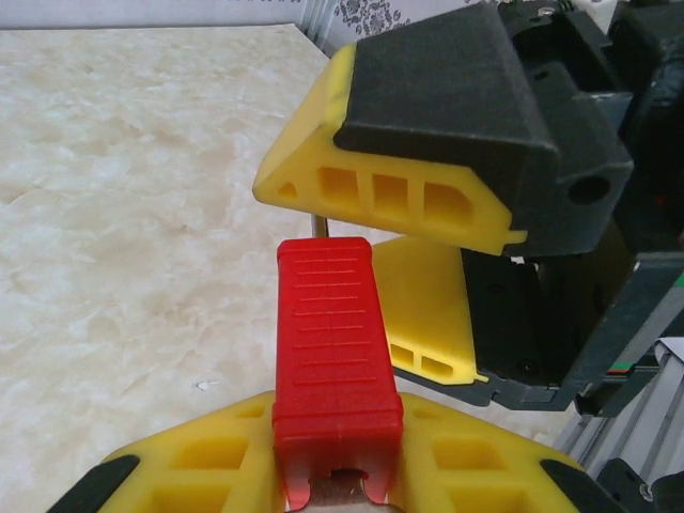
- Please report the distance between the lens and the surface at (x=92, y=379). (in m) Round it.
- Roughly 0.29 m.
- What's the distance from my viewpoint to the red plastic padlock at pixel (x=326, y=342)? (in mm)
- Roughly 75 mm.
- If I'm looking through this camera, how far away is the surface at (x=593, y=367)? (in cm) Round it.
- Roughly 10 cm.
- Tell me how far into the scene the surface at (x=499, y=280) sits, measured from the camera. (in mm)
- Roughly 135 mm.
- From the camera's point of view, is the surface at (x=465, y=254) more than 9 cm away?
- Yep.
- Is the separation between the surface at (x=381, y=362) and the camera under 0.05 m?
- Nope.
